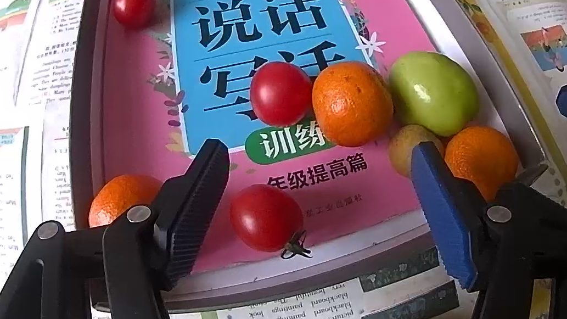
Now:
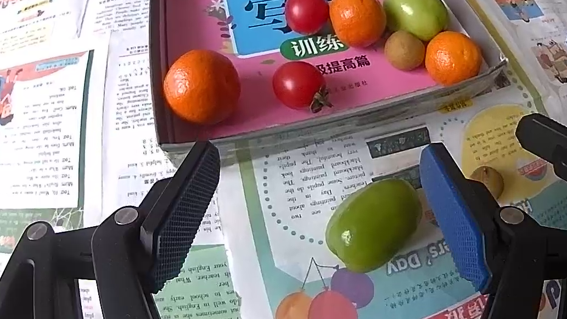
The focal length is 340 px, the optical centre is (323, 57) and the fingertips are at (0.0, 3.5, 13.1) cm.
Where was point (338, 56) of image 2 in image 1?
[325, 157]
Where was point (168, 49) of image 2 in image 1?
[103, 141]
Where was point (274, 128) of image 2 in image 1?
[232, 289]
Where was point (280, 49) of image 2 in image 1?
[245, 146]
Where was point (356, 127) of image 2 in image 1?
[342, 278]
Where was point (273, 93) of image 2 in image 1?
[230, 224]
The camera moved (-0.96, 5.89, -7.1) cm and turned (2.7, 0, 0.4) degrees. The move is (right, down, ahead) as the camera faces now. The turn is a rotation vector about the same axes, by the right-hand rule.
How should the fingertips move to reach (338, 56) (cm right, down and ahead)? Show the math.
In image 1: (325, 157)
Lens distortion: small
With the camera's turn undone = (325, 157) rotated by (-2.7, 0, -0.4) degrees = (326, 175)
Shift in y = 175 − 56 = 119 px
Pixels from centre = 175 − 57 = 118 px
Depth = (focal length × move down − pixels from centre × move ahead) / shift = (340 × 5.89 − 118 × (-7.1)) / 119 = (2002.6 − (-837.8)) / 119 = 2840.4 / 119 = 23.9 cm
Right of the camera = (x − centre x) × depth / focal length = (338 − 323) × 23.9 / 340 = 1.1 cm
Down from the camera = (y − centre y) × depth / focal length = (56 − 57) × 23.9 / 340 = -0.1 cm
Offset = (right, down, depth) − fingertips = (1.1, -0.1, 23.9) − (0.0, 3.5, 13.1) = (1.1, -3.6, 10.8) cm
Would the fingertips close on that exact spot? no
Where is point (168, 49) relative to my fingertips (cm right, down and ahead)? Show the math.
In image 1: (103, 141)
Lens distortion: too large to triangulate
Depth ≈ 22.0 cm
Right of the camera ≈ -10.8 cm
Down from the camera ≈ -0.6 cm
Offset = (right, down, depth) − fingertips = (-10.8, -0.6, 22.0) − (0.0, 3.5, 13.1) = (-10.8, -4.1, 8.9) cm
Would the fingertips close on that exact spot? no
